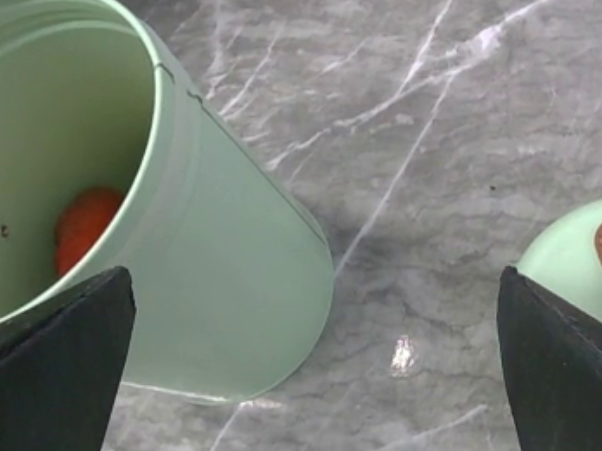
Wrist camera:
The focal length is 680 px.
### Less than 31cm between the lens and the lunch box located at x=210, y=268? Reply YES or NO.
YES

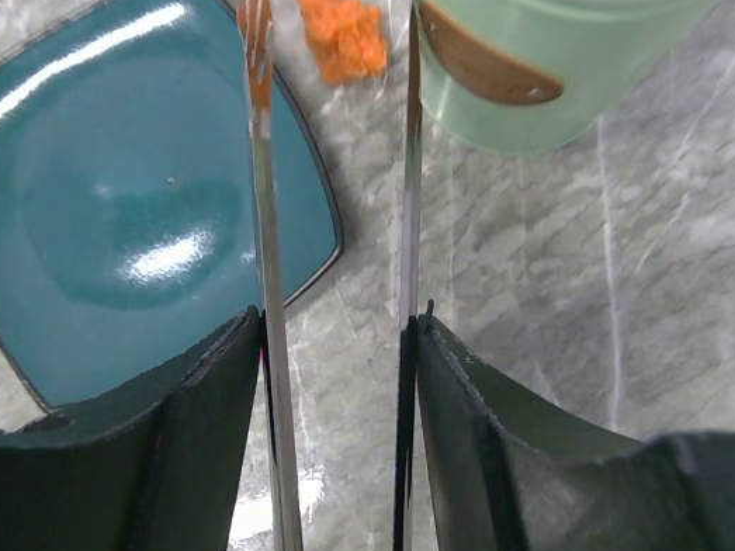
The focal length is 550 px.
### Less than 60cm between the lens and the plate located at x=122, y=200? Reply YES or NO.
YES

